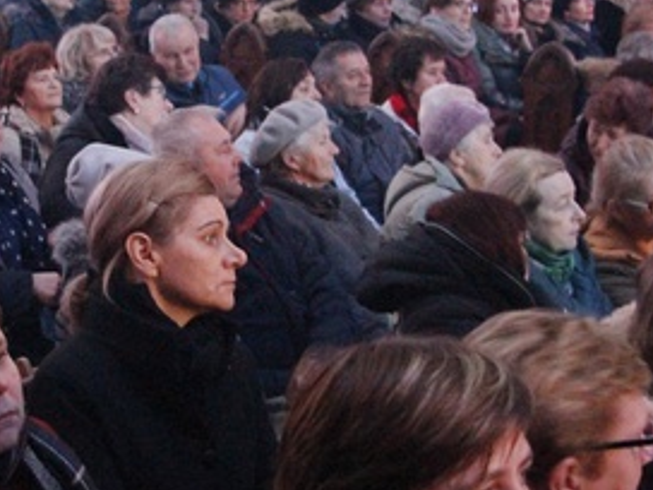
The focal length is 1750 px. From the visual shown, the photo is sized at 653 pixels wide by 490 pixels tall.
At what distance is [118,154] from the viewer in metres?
5.96

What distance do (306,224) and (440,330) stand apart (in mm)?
1187

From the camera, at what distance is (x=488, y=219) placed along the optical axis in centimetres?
469

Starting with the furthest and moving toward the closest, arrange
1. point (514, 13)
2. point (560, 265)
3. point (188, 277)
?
point (514, 13) → point (560, 265) → point (188, 277)

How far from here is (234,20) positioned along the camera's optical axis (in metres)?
11.7

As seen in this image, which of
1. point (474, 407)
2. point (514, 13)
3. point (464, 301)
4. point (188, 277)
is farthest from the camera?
point (514, 13)

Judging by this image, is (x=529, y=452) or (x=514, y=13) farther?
(x=514, y=13)

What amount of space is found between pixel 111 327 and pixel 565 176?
2052 mm

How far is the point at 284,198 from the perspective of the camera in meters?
5.80

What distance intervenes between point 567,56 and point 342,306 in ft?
14.0

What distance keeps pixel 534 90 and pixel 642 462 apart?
21.7 ft

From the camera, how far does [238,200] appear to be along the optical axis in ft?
17.6

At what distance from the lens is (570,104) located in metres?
9.31

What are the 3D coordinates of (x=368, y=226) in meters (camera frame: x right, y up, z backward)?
(0.15, 0.06, -6.40)

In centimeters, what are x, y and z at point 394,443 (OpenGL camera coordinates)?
(9, -27, -237)

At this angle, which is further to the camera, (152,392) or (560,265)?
(560,265)

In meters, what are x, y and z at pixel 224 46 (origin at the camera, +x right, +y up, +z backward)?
(-0.58, 1.13, -10.02)

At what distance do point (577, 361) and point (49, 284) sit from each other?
9.75 ft

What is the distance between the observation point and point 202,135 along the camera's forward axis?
17.3 feet

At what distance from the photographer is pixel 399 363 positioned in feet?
8.01

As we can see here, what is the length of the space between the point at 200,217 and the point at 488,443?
1.57 m

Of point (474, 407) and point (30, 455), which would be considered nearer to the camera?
point (474, 407)

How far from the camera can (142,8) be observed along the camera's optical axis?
11785 millimetres
